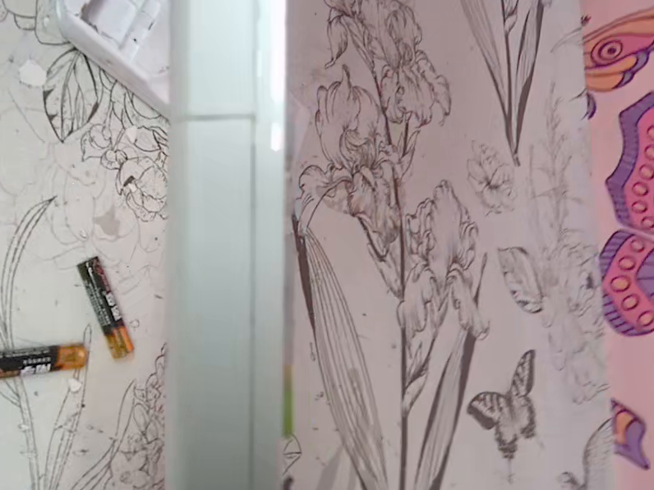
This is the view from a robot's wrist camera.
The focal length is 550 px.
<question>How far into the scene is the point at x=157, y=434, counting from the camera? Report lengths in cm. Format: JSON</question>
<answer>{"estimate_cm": 25.2}</answer>
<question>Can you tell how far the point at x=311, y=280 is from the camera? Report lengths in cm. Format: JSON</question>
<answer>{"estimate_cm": 32.8}</answer>
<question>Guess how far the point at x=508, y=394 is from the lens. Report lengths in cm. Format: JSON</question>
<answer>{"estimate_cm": 45.0}</answer>
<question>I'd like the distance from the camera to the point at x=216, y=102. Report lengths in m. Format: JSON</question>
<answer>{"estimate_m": 0.068}</answer>
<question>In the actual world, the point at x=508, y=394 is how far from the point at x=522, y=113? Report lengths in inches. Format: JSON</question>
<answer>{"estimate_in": 8.8}</answer>
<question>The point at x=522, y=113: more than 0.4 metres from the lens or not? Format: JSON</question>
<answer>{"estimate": true}</answer>
